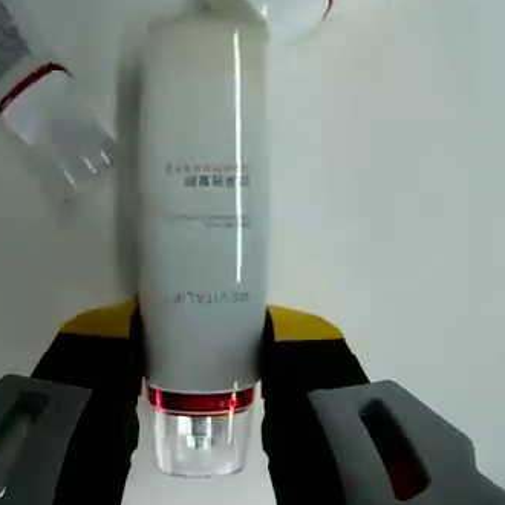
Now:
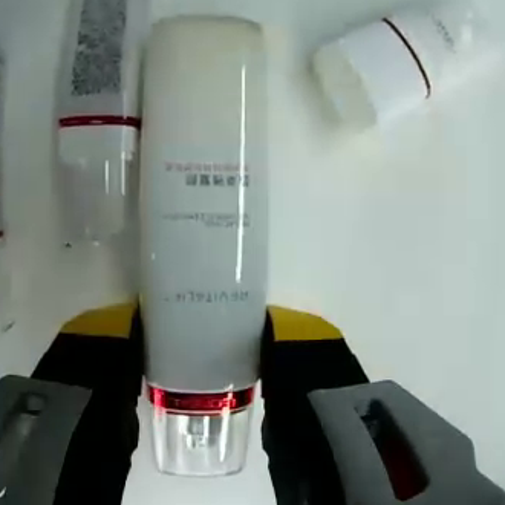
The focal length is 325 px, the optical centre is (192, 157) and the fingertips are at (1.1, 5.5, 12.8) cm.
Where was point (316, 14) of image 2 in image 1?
out of view
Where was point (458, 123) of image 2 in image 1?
[377, 37]
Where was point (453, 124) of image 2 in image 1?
[371, 39]
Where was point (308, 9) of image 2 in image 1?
out of view
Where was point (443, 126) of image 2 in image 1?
[357, 41]
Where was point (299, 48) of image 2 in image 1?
out of view
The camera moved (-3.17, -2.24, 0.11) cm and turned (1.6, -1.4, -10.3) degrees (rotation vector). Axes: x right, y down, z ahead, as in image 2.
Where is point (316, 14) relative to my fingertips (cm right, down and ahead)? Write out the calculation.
Match in image 1: out of view, so can't triangulate
Depth by eye ≈ 13.7 cm
Right of the camera ≈ 5.9 cm
Down from the camera ≈ -6.9 cm
From the fingertips = (right, down, depth) − fingertips = (5.9, -6.9, 13.7) − (1.1, 5.5, 12.8) = (4.8, -12.4, 0.9) cm
Is that point where the fingertips would close? no
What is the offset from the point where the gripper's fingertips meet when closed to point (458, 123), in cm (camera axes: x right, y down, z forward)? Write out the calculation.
Match in image 1: (377, 37)
Lens distortion: too large to triangulate
Depth by eye ≈ 13.7 cm
Right of the camera ≈ 15.0 cm
Down from the camera ≈ -2.0 cm
From the fingertips = (right, down, depth) − fingertips = (15.0, -2.0, 13.7) − (1.1, 5.5, 12.8) = (13.9, -7.5, 0.9) cm
Is that point where the fingertips would close? no
